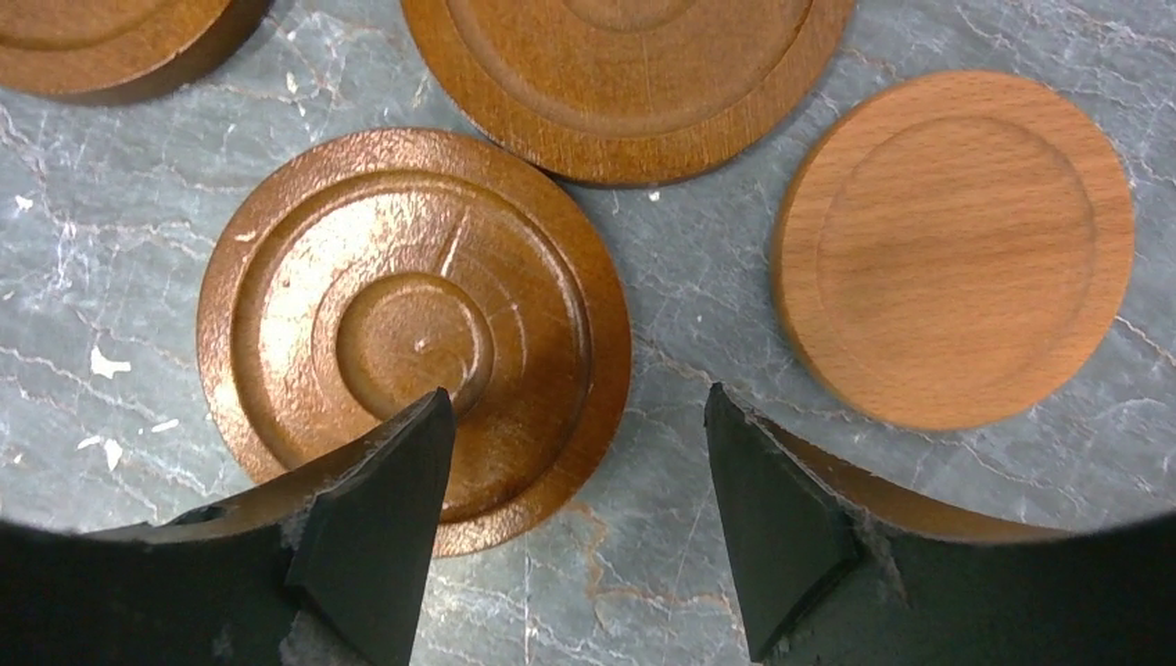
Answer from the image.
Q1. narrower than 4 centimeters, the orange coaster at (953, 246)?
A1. no

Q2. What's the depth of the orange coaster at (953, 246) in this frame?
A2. approx. 150 millimeters

